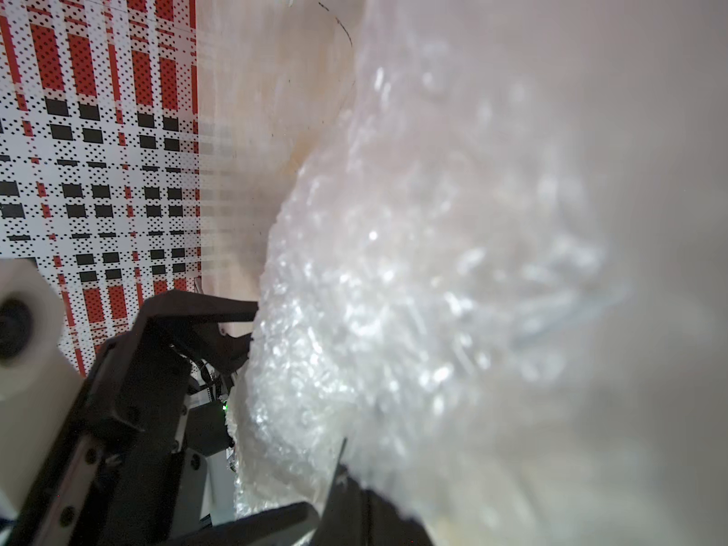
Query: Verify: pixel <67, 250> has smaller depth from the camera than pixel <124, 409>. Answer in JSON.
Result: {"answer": false}
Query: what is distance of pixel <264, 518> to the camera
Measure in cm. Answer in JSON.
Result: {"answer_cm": 11.6}
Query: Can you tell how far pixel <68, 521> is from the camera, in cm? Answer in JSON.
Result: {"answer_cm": 11.8}
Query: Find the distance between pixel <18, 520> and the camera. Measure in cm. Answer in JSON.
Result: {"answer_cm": 10.8}
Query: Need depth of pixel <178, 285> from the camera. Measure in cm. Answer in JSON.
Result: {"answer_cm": 62.8}
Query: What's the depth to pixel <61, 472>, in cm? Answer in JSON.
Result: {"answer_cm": 12.2}
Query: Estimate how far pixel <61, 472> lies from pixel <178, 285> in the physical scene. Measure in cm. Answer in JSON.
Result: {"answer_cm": 57.2}
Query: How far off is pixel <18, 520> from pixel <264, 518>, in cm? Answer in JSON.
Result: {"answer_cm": 8.4}
